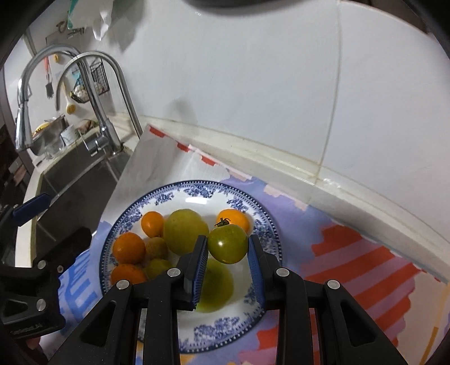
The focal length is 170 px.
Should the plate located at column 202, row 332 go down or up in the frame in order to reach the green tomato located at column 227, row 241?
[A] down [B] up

B

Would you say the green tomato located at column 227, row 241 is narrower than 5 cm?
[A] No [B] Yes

B

